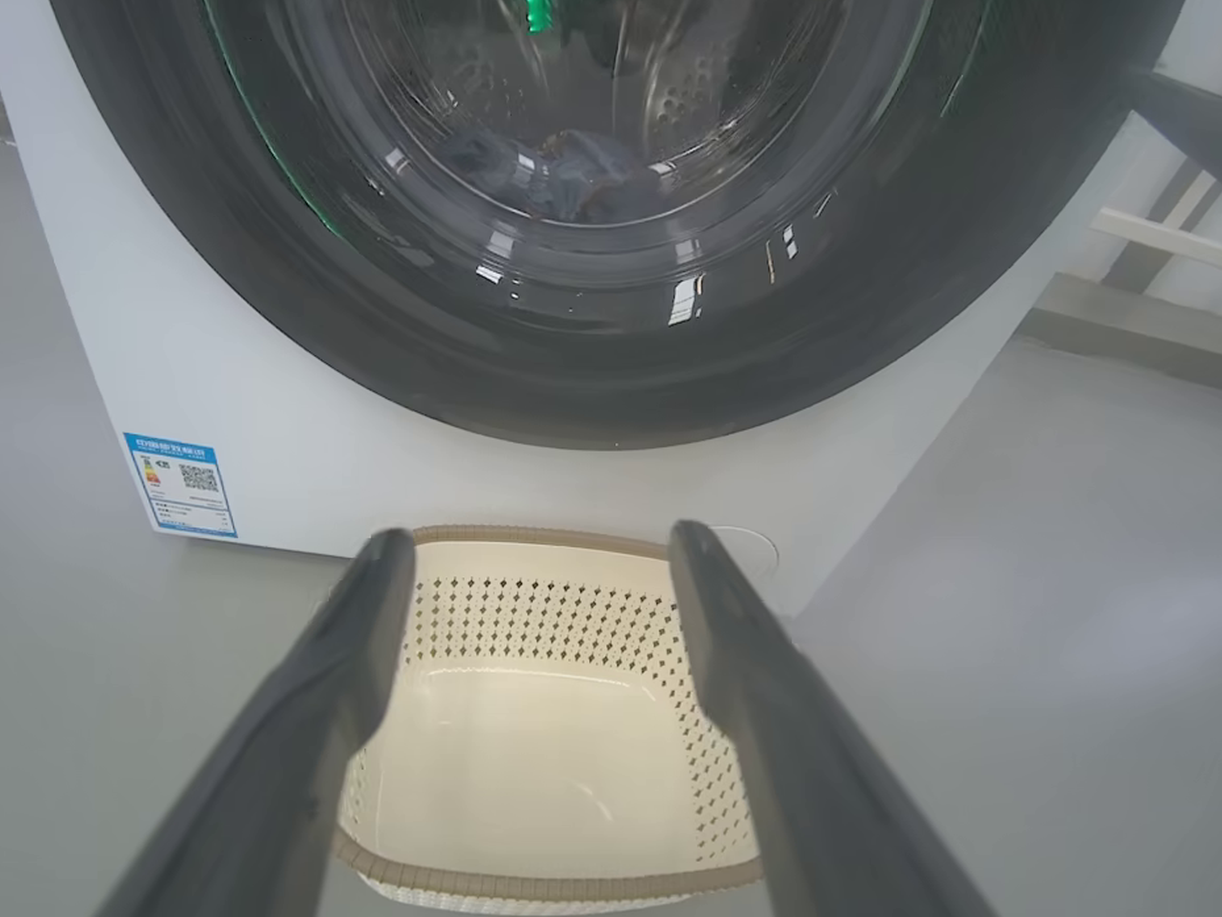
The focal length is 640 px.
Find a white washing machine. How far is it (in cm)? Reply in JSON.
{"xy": [551, 247], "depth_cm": 35.5}
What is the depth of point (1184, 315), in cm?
124.9
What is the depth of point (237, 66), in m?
0.27
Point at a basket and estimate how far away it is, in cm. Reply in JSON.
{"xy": [545, 800], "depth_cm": 43.9}
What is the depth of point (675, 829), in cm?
43.8
